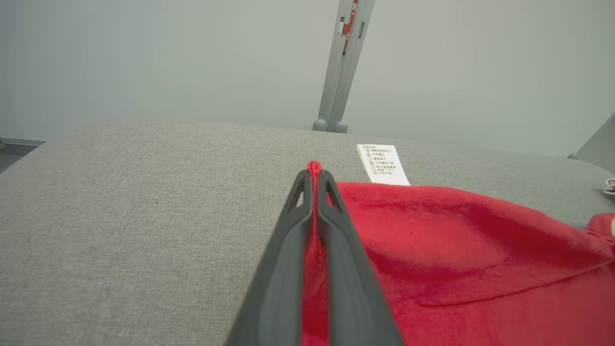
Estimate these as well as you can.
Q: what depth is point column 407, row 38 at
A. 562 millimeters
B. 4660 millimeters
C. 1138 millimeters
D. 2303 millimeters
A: A
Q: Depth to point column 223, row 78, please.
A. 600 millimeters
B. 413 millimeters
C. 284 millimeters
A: A
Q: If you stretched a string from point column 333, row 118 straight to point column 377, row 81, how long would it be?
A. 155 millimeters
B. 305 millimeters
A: A
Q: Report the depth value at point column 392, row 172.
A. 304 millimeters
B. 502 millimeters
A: A
